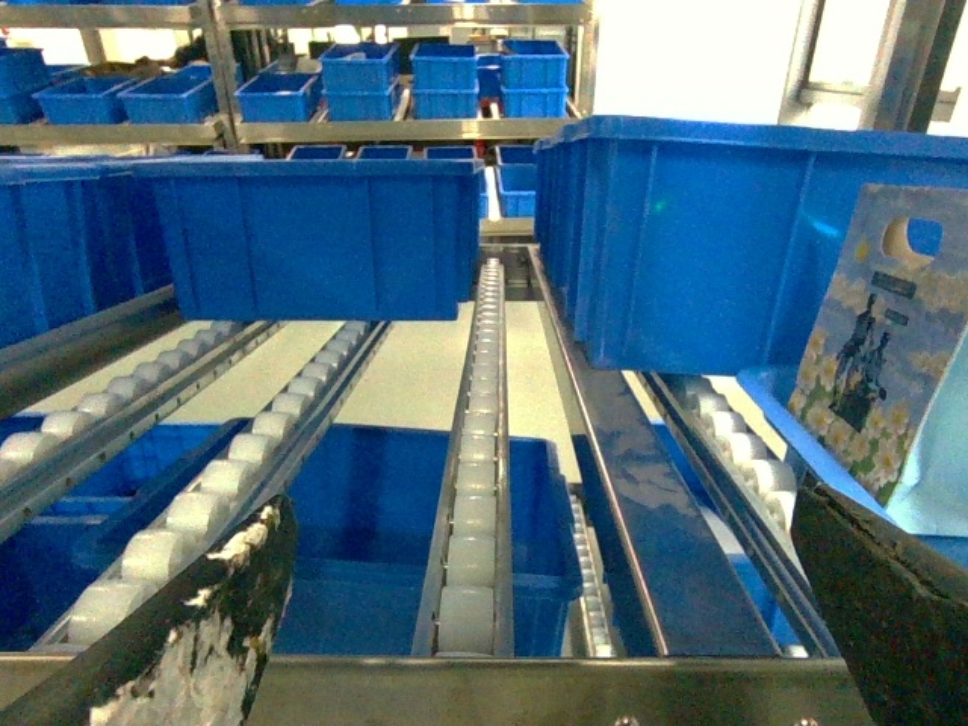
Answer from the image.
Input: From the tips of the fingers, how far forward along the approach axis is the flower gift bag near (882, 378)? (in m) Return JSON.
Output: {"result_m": 0.177}
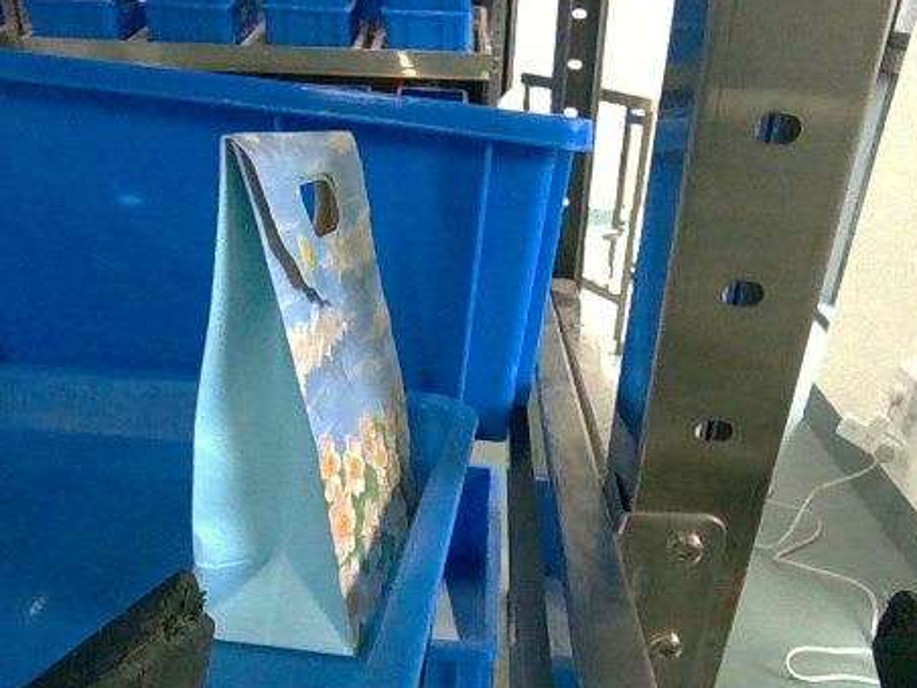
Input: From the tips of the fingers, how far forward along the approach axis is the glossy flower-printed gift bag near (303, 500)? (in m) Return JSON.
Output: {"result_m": 0.121}
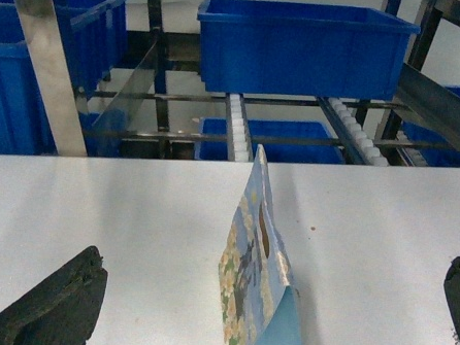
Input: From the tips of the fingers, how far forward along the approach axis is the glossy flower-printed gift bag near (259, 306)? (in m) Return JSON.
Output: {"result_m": 0.113}
